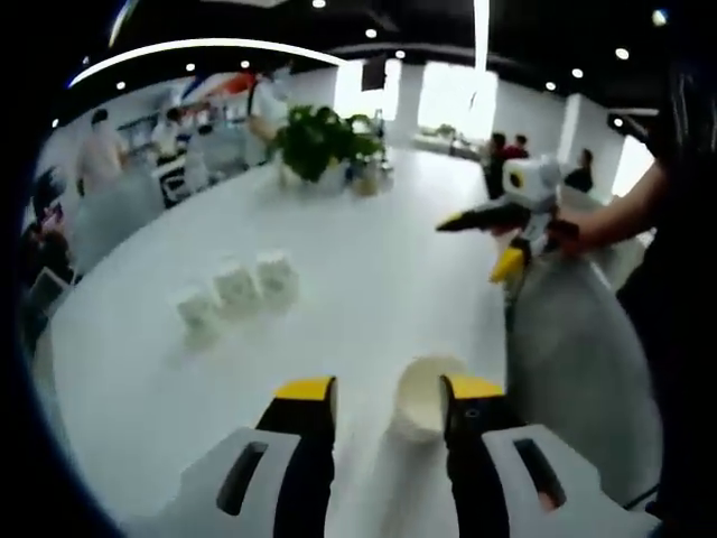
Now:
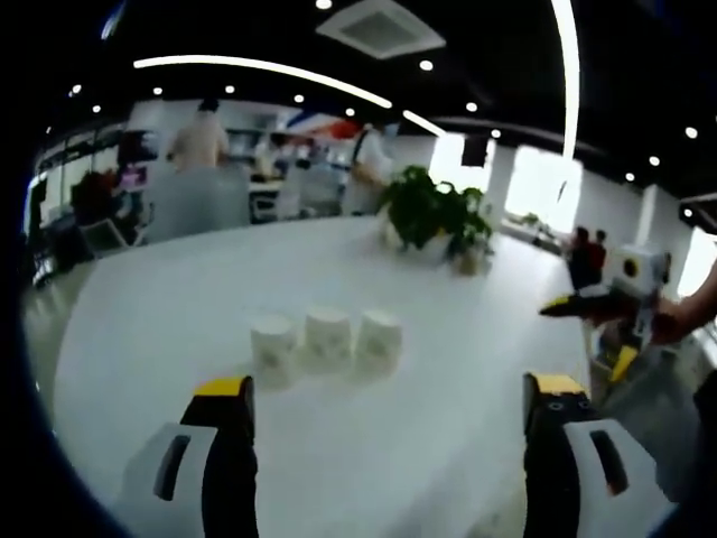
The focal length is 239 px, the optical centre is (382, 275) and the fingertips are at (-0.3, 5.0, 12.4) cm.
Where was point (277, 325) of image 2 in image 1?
[188, 292]
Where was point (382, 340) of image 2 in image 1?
[275, 275]
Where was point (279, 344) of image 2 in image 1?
[197, 307]
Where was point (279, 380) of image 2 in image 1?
[207, 337]
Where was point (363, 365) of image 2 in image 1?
[271, 302]
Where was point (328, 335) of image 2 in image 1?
[232, 286]
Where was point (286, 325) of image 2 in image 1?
[195, 290]
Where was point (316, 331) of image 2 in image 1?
[222, 286]
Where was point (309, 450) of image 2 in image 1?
[242, 385]
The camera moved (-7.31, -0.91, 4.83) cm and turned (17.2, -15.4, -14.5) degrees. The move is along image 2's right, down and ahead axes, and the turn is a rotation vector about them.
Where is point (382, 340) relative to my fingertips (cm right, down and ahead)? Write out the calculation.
Match in image 1: (275, 275)
Lens distortion: too large to triangulate
Estimated depth: about 28.8 cm
Right of the camera = (x - centre x) * depth / focal length = (382 - 382) * 28.8 / 239 = 0.0 cm
Down from the camera = (y - centre y) * depth / focal length = (340 - 275) * 28.8 / 239 = 7.8 cm
Offset = (right, down, depth) - fingertips = (0.0, 7.8, 28.8) - (-0.3, 5.0, 12.4) = (0.3, 2.8, 16.4) cm
Would closing now pinch that exact spot? no
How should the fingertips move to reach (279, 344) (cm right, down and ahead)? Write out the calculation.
Match in image 1: (197, 307)
Lens distortion: too large to triangulate
Estimated depth: about 23.8 cm
Right of the camera: about -11.3 cm
Down from the camera: about 7.6 cm
Offset = (right, down, depth) - fingertips = (-11.3, 7.6, 23.8) - (-0.3, 5.0, 12.4) = (-11.0, 2.6, 11.4) cm
Would closing now pinch that exact spot? no
